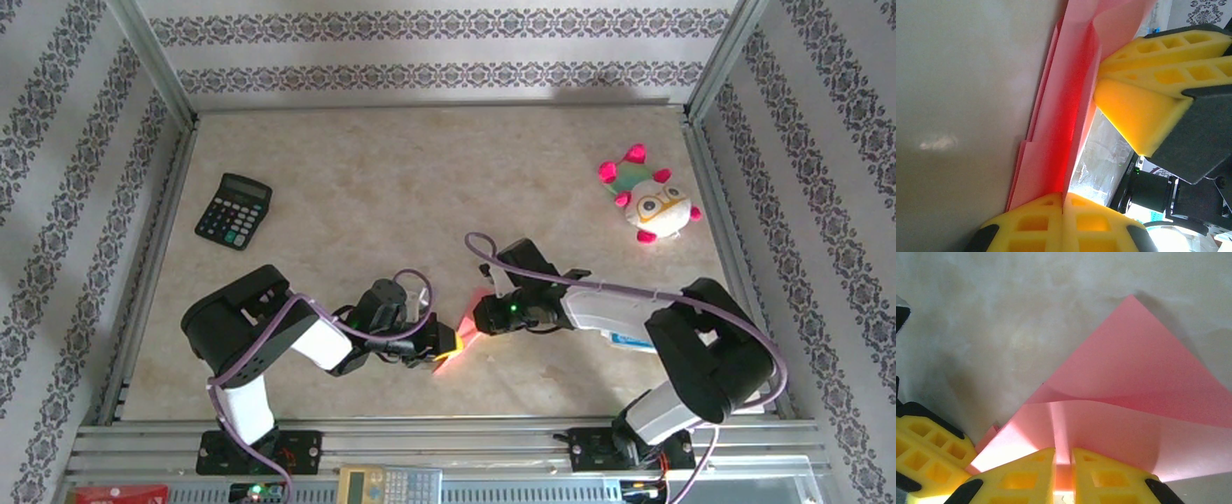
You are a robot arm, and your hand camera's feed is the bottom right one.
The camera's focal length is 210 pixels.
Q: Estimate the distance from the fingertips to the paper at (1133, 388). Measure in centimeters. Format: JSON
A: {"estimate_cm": 4.4}
